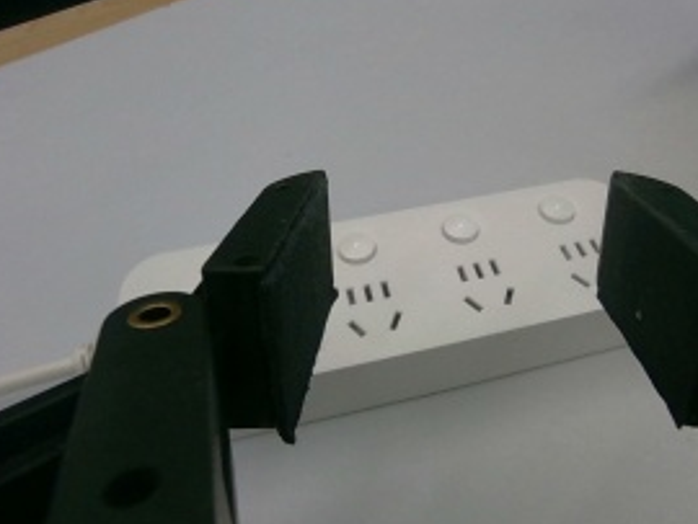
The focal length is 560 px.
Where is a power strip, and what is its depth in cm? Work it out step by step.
Pixel: (451, 272)
Opposite edges: (437, 206), (470, 384)
Size in pixels = √((470 - 437)² + (384 - 206)²) = 181 px
Physical size ≈ 7.4 cm
Distance = focal length × physical size / size in pixels = 560 × 7.4 / 181 = 22.9 cm
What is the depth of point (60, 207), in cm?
28.3
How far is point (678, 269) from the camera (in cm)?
8.6
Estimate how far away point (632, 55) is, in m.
0.386
